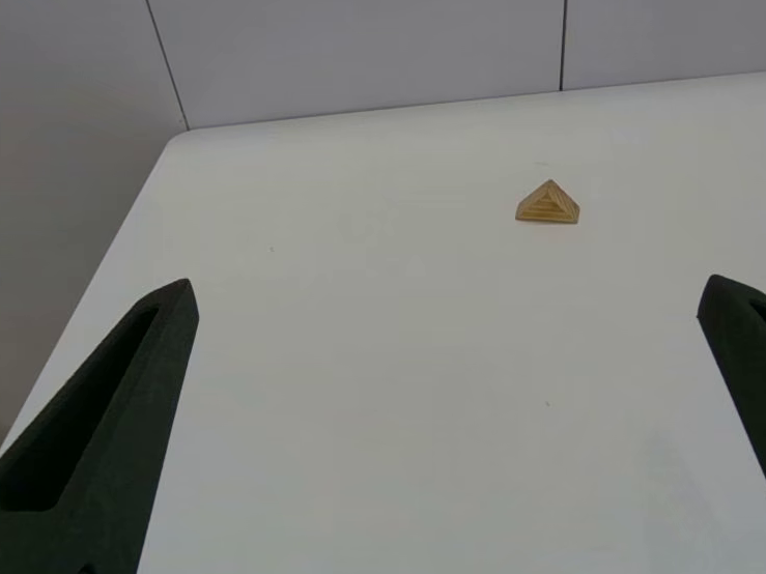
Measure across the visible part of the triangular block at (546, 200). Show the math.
Real span ≈ 4.0 cm
Edge pixels: (524, 199), (575, 202)
Span in pixels = sqrt((575 - 524)^2 + (202 - 199)^2) = 51 px
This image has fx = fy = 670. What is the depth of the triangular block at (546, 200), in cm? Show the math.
Depth = focal length * real span / span in pixels = 670 * 4.0 / 51 = 52.5 cm
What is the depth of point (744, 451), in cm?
34.3
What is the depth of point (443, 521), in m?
0.329
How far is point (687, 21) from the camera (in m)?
0.661
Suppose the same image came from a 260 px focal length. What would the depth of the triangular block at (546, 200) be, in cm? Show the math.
Depth = focal length * real span / span in pixels = 260 * 4.0 / 51 = 20.4 cm
